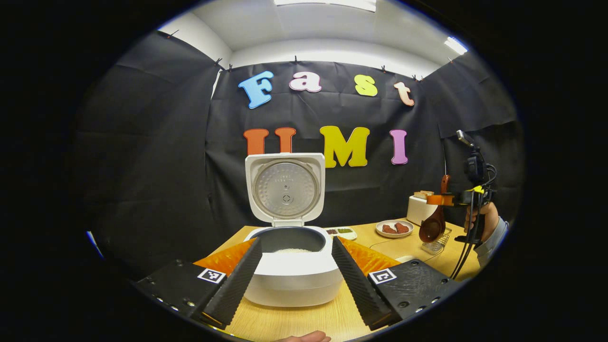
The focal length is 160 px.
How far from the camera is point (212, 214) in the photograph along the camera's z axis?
801mm

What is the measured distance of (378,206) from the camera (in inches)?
34.62

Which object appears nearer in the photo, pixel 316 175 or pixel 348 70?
pixel 316 175

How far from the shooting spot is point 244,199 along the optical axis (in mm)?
823

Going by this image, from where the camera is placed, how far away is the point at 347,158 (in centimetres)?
87.1

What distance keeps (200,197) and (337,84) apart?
1.186 meters

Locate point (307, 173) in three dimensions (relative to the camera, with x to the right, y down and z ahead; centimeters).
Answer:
(1.2, -0.4, 40.9)

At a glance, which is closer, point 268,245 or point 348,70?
point 268,245

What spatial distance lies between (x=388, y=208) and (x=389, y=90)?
0.974 m

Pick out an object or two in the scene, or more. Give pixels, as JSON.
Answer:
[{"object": "open cooker", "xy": [291, 265]}, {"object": "holder", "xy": [433, 248]}]

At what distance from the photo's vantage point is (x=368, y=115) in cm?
84.6

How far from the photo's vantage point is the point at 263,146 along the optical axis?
0.836 m

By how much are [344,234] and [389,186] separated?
0.514 m

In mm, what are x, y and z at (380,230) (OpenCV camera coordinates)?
(355, 290, 582)

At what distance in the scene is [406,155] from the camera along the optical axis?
2.762ft

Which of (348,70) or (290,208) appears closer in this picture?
(290,208)

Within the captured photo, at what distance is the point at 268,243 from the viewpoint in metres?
0.393

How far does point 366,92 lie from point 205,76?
3.670 feet
